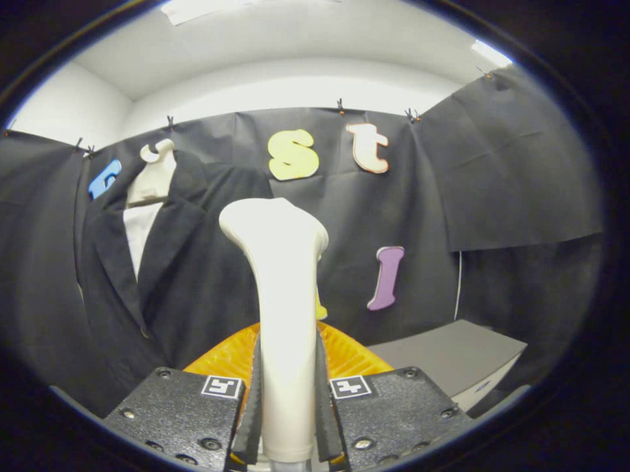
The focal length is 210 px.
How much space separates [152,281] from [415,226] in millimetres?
912

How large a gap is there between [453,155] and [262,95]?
0.941m

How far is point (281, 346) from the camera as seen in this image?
0.338 ft

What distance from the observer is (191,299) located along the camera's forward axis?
0.244 meters

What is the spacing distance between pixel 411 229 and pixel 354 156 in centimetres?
41.7

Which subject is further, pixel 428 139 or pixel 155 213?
pixel 428 139

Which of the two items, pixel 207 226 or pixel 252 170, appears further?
pixel 252 170

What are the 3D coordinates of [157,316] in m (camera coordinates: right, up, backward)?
(-0.223, -0.132, -0.226)

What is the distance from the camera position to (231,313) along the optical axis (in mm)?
248

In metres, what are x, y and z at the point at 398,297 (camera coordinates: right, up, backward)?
(0.364, -0.297, -0.837)

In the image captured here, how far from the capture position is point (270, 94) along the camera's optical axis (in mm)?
843

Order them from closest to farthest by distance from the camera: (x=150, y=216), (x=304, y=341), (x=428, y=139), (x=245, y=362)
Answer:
(x=245, y=362) → (x=304, y=341) → (x=150, y=216) → (x=428, y=139)

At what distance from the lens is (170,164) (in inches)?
11.96

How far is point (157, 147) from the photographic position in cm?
29.1

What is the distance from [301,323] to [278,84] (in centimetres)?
125.2

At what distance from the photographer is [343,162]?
0.809m

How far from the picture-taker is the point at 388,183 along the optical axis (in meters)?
0.837

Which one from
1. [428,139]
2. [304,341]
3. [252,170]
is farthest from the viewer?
[428,139]

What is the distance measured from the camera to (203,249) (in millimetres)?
261

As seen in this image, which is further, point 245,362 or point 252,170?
point 252,170

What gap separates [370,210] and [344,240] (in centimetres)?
17.5

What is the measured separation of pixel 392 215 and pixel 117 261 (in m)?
0.872

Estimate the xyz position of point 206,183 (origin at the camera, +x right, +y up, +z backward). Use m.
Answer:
(-0.166, 0.097, -0.294)
